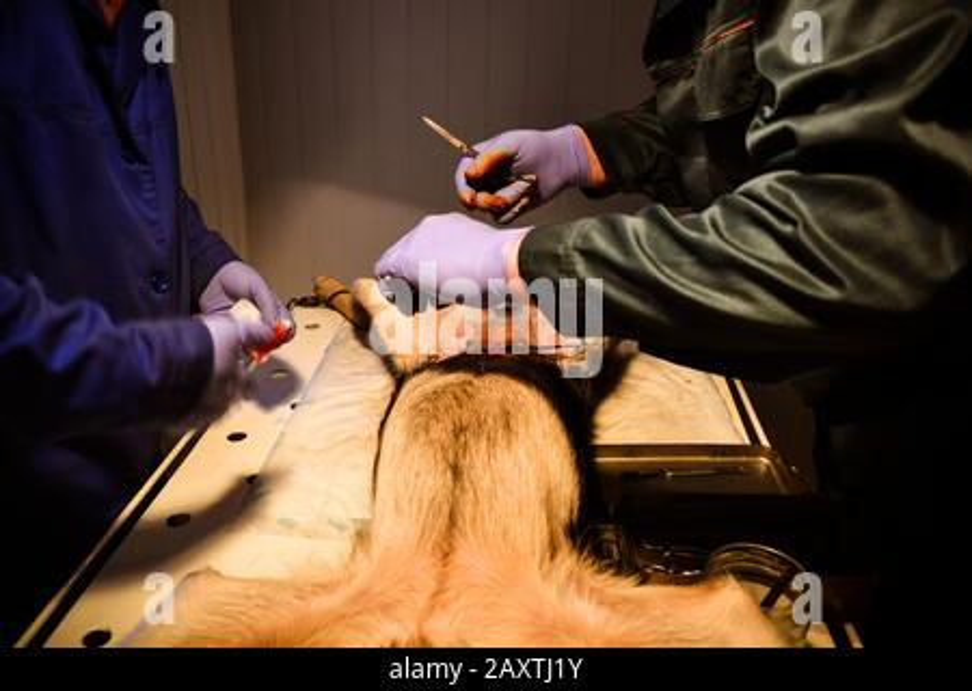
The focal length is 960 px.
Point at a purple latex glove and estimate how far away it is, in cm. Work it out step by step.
Pixel: (452, 251)
Endpoints: (379, 260), (517, 247)
Span in the image = sqrt((517 - 379)^2 + (260 - 247)^2) = 139 px
Real span: about 12.0 cm
Depth = focal length * real span / span in the image = 960 * 12.0 / 139 = 82.9 cm
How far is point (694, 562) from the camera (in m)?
0.75
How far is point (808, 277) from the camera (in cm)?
65.4
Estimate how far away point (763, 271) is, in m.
0.66
